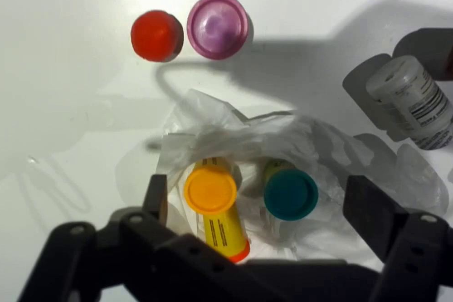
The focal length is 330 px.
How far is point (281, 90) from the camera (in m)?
0.338
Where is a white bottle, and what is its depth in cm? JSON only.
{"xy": [403, 89], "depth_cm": 28.5}
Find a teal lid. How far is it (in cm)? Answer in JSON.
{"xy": [290, 190], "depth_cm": 31.6}
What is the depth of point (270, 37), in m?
0.323
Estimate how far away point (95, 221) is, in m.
0.403
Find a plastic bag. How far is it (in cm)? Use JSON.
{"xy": [208, 131], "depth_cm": 33.0}
